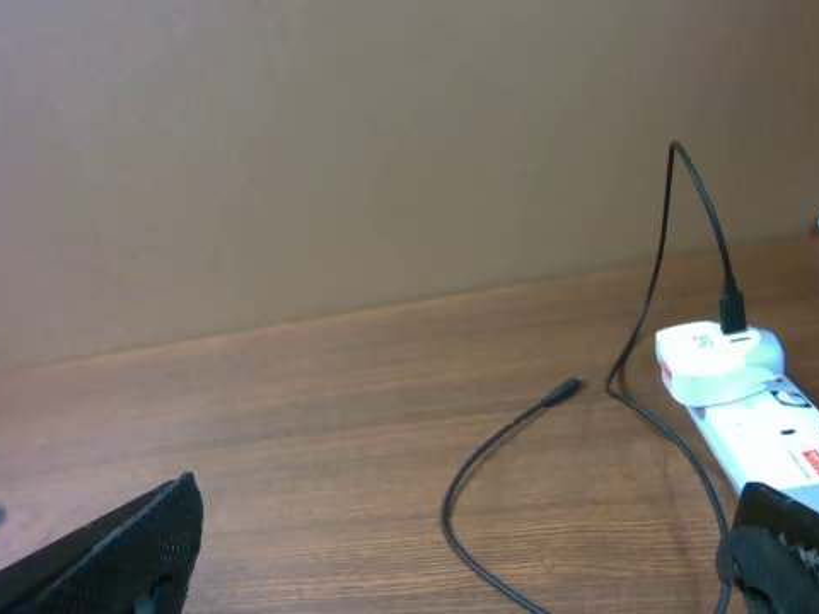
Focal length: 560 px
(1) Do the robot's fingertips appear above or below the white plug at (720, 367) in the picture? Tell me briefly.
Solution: The robot's fingertips appear below the white plug at (720, 367) in the picture.
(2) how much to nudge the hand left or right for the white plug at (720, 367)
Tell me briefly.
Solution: From here, 150 millimeters to the right.
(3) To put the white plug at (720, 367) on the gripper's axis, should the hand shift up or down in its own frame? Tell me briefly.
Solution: Move down.
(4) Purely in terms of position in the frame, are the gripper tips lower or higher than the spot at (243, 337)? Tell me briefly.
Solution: The gripper tips are lower in the frame.
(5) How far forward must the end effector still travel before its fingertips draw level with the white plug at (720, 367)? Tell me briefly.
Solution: Around 214 millimeters to go.
